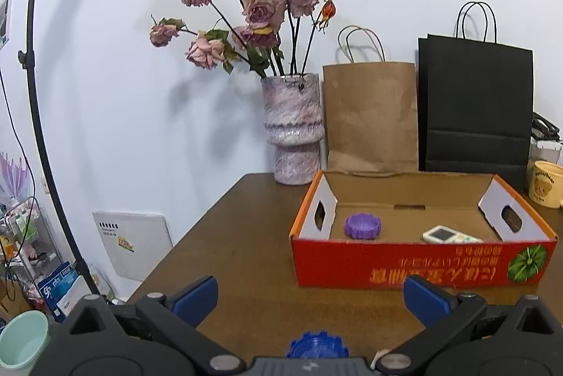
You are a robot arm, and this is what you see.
Question: Before the grasp: does the vase at pixel x=294, y=119 fit within a 7 inches grip aperture? (yes/no)
Answer: Yes

Question: Please report the distance between the lens and the vase at pixel x=294, y=119. In inches, please. Digits only.
Answer: 22.8

Question: How far from the camera would you say the red cardboard box at pixel x=479, y=206 is? In inches, please. Digits only.
Answer: 19.3

